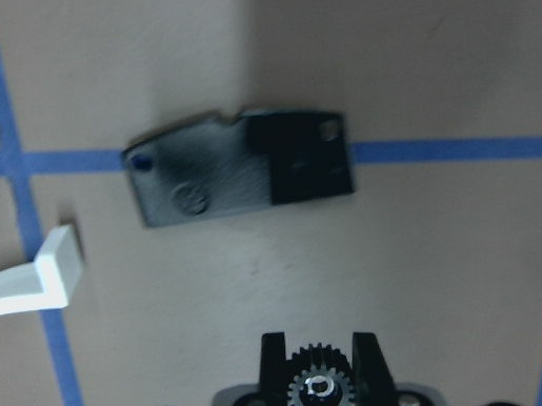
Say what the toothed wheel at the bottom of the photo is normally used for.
transmitting rotation
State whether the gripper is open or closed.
closed on a gear
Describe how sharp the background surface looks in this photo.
blurry, out of focus
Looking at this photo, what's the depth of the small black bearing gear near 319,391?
15.4 cm
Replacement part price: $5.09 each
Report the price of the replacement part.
$5.09
